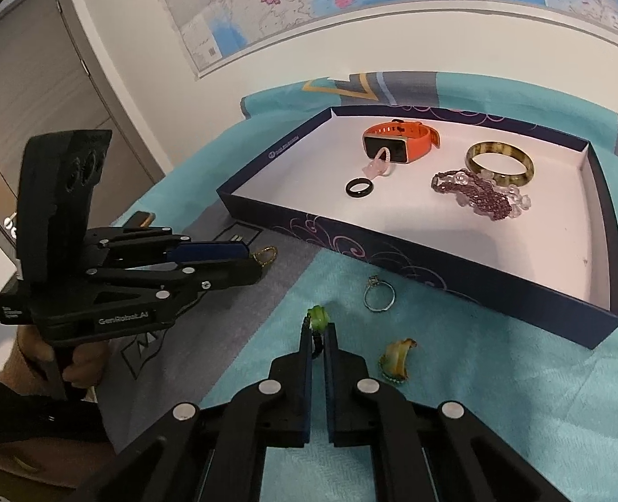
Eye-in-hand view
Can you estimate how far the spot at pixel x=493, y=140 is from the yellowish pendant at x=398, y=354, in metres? 0.22 m
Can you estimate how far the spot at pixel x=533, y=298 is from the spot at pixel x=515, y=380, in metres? 0.04 m
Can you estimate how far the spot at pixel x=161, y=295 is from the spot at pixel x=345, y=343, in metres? 0.10 m
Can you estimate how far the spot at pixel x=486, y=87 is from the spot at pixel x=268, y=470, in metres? 0.42 m
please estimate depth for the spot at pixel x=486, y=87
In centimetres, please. 24 cm
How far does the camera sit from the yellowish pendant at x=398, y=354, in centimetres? 11 cm
